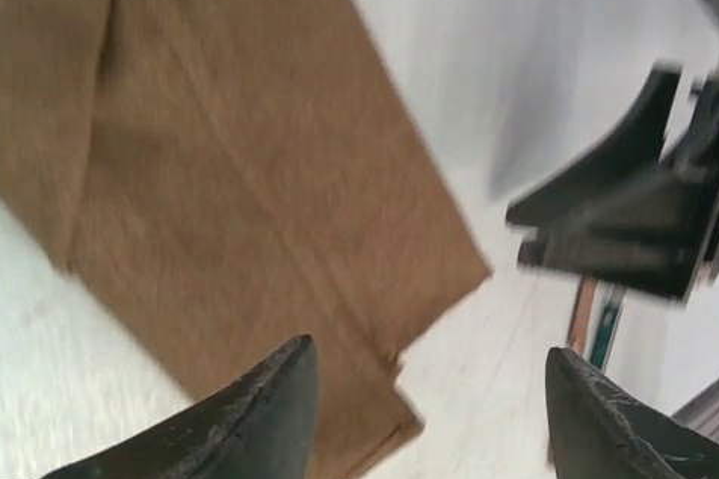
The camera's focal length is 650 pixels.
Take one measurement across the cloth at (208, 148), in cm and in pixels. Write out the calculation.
Actual span ~ 14.1 cm
Edges: (78, 275), (354, 8)
Span in the image = sqrt((354 - 78)**2 + (275 - 8)**2) = 384 px
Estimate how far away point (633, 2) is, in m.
0.450
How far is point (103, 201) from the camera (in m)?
0.209
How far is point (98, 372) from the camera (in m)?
0.237
